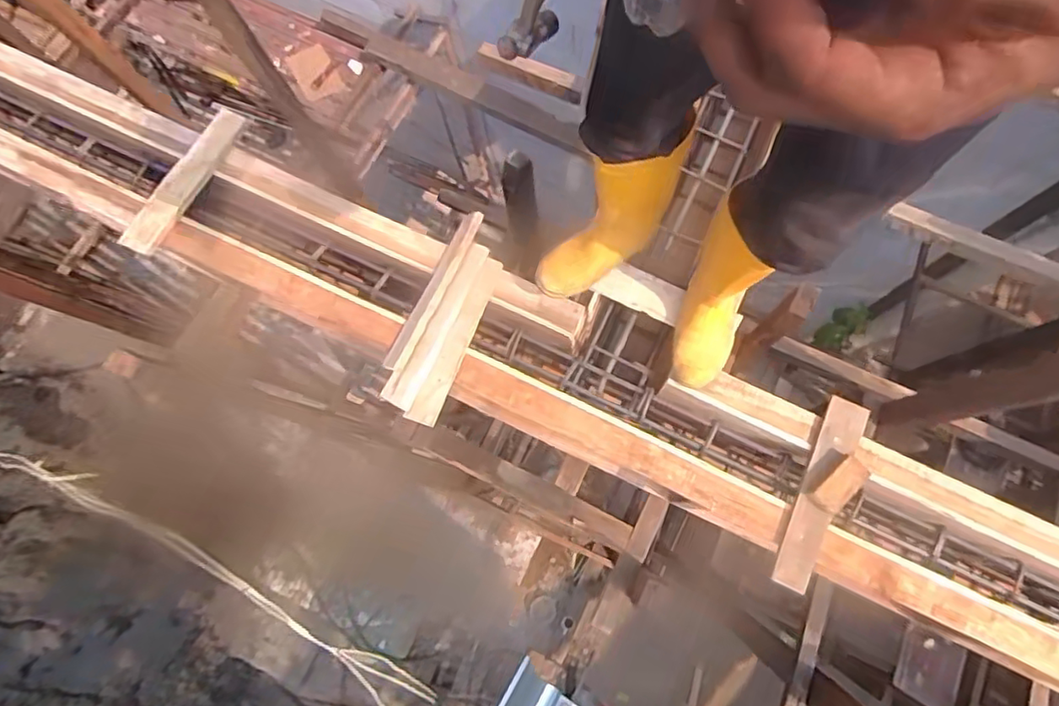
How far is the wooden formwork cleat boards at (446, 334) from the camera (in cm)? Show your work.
Edges: (482, 217), (396, 410)
Actual size ≈ 40.6 cm
Size in pixels = √((482 − 396)² + (410 − 217)²) = 211 px
Focal length ≈ 600 px
Depth = focal length × actual size ÷ size in pixels = 600 × 40.6 ÷ 211 = 115.5 cm
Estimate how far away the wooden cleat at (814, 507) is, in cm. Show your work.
Edges: (860, 407), (794, 593)
Actual size ≈ 35.5 cm
Size in pixels = √((860 − 794)² + (593 − 407)²) = 197 px
Depth = focal length × actual size ÷ size in pixels = 600 × 35.5 ÷ 197 = 108.1 cm
